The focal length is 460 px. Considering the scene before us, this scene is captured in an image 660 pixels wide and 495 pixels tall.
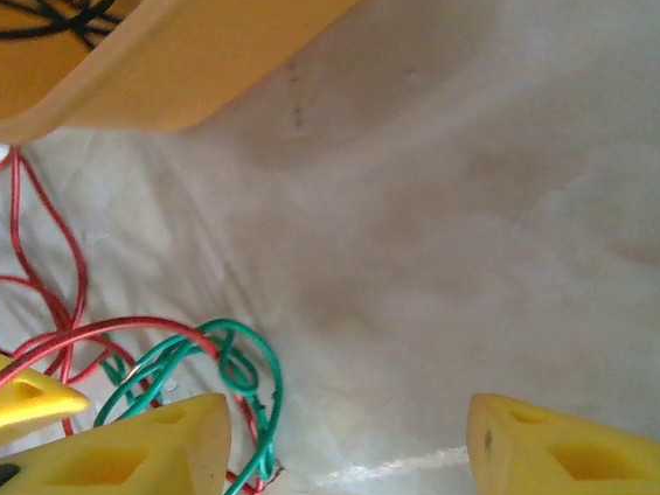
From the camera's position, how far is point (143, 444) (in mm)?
71

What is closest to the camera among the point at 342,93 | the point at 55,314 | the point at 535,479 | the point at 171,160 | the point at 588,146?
the point at 535,479

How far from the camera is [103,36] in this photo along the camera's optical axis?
16.0 centimetres

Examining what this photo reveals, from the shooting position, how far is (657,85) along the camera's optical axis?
0.108 meters

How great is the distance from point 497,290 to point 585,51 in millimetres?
67

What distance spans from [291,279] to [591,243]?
0.093 meters

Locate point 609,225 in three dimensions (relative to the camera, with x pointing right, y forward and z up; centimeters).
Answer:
(7.2, 11.5, 0.6)

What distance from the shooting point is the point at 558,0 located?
0.115m

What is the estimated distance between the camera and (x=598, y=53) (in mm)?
113

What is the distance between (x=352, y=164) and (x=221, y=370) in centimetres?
8.6

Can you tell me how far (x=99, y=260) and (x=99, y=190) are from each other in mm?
31

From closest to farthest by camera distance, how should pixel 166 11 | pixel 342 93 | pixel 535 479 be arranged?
pixel 535 479 → pixel 166 11 → pixel 342 93

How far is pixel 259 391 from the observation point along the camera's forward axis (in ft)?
0.557

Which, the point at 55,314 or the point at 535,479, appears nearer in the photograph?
the point at 535,479

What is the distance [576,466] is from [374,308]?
81 mm

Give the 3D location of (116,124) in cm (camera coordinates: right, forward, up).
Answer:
(-6.1, 13.1, 3.5)

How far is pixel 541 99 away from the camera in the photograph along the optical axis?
0.392ft

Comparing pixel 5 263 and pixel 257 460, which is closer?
pixel 257 460

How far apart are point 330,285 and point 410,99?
0.064m

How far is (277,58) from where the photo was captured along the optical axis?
0.142 meters

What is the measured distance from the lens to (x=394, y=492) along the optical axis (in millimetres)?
149

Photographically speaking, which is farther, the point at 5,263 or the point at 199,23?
the point at 5,263

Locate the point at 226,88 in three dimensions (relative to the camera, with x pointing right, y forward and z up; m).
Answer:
(-0.032, 0.143, 0.050)
